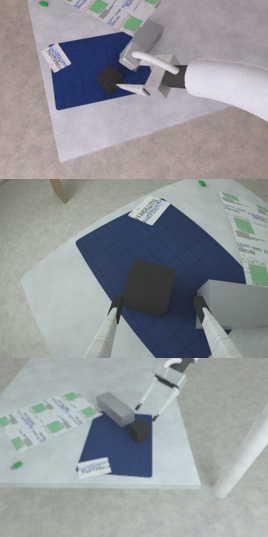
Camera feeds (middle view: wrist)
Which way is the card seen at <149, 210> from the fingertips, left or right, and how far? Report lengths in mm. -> 7 millimeters left.
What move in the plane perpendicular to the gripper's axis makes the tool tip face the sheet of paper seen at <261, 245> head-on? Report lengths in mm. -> 248 millimeters right; 22 millimeters up.
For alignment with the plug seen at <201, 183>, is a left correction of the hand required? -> No.
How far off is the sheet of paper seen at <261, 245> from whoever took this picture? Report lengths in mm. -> Roughly 251 millimeters.
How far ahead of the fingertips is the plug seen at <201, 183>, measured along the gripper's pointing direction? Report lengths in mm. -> Roughly 307 millimeters.
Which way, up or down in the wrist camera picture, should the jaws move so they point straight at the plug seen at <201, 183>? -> Up.
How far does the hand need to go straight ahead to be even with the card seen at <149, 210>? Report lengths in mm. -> Roughly 198 millimeters.
